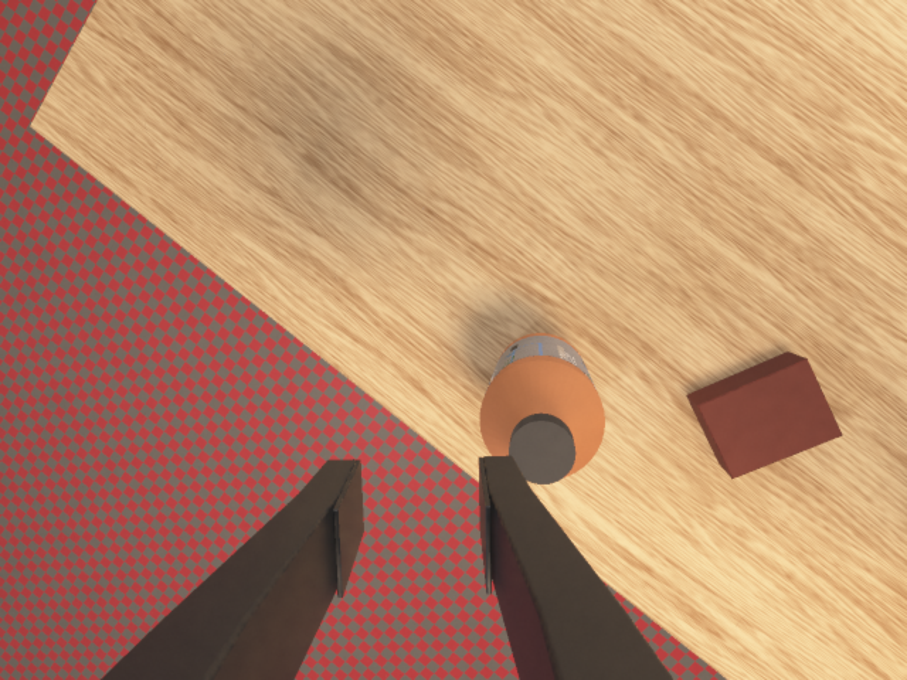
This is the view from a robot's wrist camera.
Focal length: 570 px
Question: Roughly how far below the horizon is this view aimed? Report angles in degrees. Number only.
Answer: 78

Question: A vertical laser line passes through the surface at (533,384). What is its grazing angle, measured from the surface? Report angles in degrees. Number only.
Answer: 32

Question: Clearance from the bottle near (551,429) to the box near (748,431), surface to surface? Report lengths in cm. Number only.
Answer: 7

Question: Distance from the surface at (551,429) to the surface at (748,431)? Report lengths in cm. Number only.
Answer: 19

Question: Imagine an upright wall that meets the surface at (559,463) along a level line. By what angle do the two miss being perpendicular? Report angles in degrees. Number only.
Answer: 0

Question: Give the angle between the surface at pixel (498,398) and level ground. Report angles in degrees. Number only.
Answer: 58

